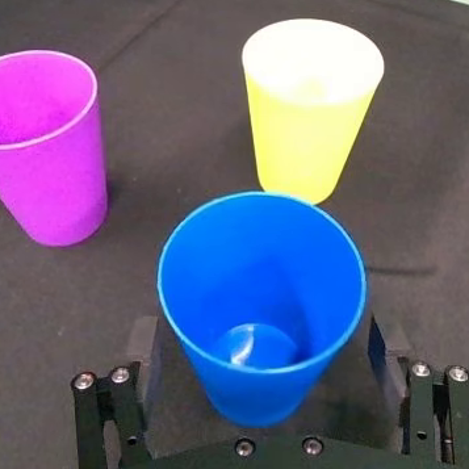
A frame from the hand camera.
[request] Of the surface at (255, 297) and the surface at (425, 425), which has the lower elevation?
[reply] The surface at (255, 297).
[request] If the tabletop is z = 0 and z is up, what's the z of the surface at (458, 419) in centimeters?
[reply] 9.4cm.
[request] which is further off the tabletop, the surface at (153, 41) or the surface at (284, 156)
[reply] The surface at (284, 156).
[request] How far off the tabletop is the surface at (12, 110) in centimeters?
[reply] 5.7cm.
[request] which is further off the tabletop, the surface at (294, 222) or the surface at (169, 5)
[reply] The surface at (294, 222).
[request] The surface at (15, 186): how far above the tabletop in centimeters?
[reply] 5.9cm.
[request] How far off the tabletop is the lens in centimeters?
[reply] 22.3cm.
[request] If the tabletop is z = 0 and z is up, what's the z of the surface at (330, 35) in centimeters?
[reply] 7.8cm.
